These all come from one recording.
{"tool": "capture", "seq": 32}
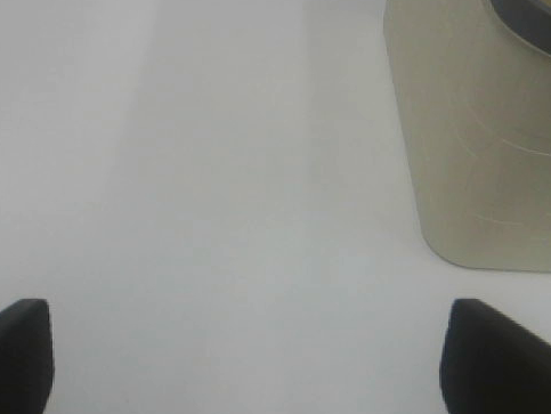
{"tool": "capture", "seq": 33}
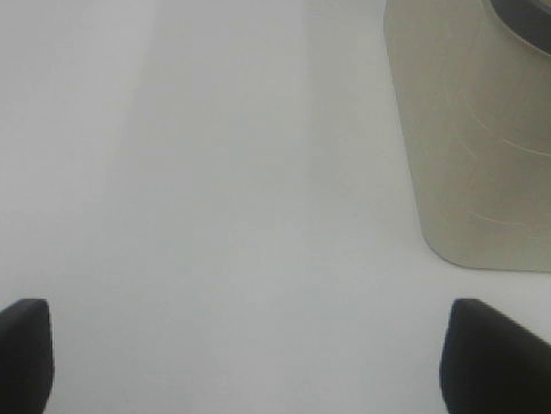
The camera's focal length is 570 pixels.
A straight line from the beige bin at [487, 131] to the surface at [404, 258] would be 124 mm long.
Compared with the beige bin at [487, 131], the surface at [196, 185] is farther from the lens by 125 mm.
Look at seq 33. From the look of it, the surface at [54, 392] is 339 mm from the camera.
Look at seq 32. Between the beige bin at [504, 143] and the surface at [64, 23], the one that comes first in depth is the beige bin at [504, 143].
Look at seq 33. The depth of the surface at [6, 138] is 460 mm.
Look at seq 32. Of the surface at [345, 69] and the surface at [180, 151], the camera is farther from the surface at [345, 69].
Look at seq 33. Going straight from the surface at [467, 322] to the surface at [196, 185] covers 344 mm.
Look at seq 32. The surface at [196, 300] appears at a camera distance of 380 mm.
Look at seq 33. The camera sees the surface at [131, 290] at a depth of 382 mm.
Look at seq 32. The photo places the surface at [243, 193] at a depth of 438 mm.
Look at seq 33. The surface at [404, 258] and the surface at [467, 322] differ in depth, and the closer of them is the surface at [467, 322].
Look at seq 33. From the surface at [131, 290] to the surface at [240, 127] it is 172 mm.
